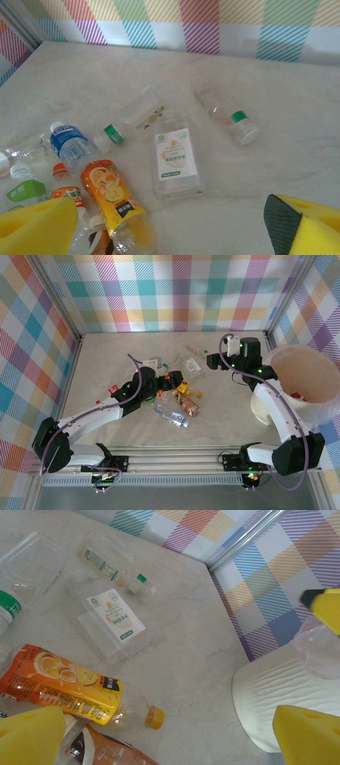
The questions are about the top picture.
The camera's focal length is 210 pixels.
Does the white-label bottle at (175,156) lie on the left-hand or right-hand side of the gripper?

right

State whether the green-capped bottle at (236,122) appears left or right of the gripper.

right

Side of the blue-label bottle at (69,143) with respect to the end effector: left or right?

left

